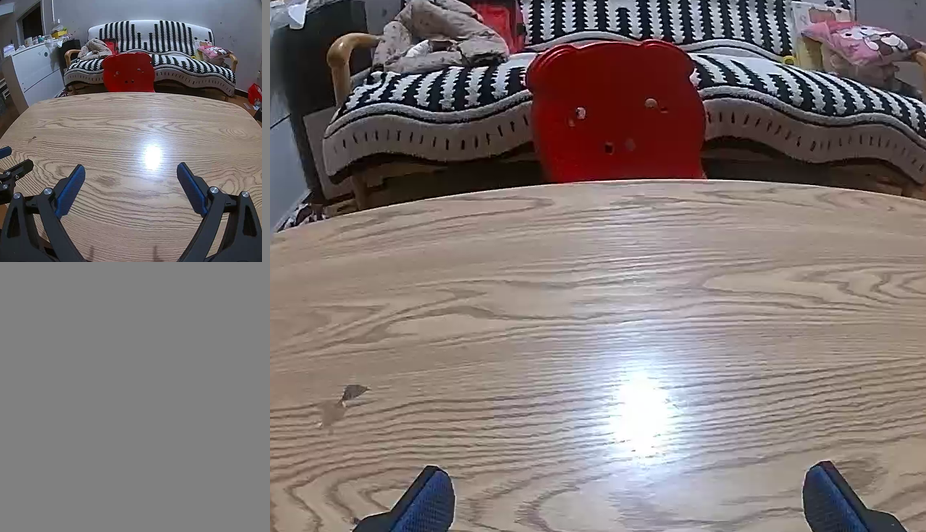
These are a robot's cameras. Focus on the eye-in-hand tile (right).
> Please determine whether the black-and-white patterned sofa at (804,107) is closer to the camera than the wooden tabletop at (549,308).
No.
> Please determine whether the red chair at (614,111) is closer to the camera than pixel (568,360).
No.
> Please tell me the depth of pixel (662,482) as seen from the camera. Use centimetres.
About 21.0 centimetres.
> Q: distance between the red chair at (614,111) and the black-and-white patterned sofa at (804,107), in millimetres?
About 509 millimetres.
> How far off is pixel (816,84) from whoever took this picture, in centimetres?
About 98.2 centimetres.
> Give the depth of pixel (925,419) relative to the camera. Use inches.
About 9.0 inches.
